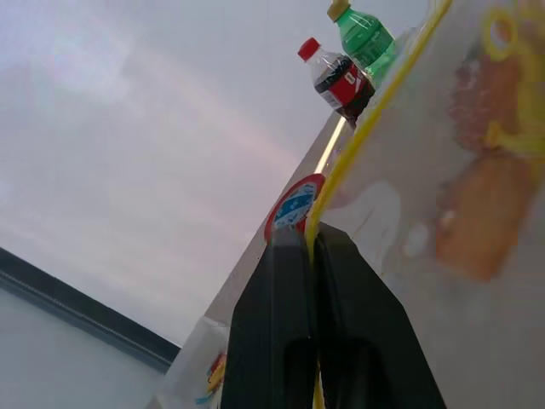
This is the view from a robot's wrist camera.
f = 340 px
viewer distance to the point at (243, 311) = 6.7 centimetres
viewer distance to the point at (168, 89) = 73.0 centimetres
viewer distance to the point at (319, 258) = 7.8 centimetres
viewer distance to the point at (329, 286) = 6.9 centimetres
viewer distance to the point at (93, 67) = 68.8 centimetres
